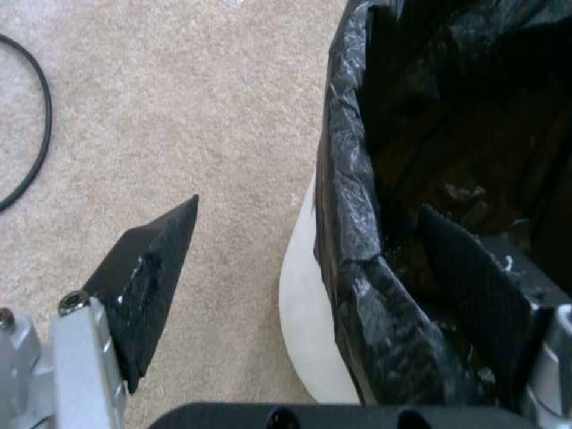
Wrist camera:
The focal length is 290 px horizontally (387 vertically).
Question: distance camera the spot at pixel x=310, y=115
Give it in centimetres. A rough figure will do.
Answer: 42cm.

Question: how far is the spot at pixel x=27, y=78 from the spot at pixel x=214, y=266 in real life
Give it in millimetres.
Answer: 286mm.

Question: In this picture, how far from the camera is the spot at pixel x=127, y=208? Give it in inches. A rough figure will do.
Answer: 13in.

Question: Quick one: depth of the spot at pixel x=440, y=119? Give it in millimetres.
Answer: 246mm.

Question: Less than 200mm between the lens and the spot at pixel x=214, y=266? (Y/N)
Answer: N.

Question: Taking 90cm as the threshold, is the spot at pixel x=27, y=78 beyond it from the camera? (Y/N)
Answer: N.

